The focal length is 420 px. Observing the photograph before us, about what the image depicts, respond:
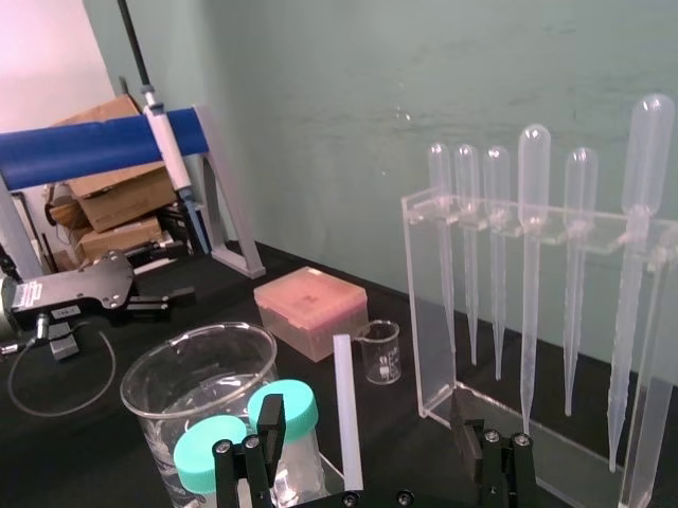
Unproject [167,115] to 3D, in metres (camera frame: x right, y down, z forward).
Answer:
(-0.253, -0.210, 0.599)

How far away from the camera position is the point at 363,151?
2.973 feet

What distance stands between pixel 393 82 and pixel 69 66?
2.061 meters

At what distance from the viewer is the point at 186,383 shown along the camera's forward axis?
28.7 centimetres

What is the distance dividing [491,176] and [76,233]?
80.22 inches

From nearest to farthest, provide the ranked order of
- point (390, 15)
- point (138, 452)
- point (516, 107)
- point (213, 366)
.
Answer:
point (213, 366), point (138, 452), point (516, 107), point (390, 15)

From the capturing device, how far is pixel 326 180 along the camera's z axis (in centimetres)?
104.6

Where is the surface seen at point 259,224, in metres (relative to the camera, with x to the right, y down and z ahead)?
(-0.289, -0.124, 1.436)

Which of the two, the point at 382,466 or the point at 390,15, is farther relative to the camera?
the point at 390,15

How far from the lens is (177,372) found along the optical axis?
28.5cm

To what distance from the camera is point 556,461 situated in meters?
0.283

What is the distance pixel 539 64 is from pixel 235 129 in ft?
3.190

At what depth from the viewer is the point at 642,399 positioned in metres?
0.202

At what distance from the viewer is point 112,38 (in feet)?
6.329

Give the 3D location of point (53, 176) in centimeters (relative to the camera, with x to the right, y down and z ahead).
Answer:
(-36.3, -10.6, 51.8)

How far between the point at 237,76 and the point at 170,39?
1.516 feet

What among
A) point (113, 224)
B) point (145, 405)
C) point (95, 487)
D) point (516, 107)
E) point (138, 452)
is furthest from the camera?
point (113, 224)

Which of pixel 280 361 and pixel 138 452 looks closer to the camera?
pixel 138 452

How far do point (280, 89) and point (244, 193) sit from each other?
1.529ft

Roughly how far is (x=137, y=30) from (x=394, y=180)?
1.410 metres

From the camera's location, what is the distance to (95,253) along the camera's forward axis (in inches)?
63.64

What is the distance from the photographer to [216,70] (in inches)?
50.04

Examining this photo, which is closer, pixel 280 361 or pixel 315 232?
pixel 280 361
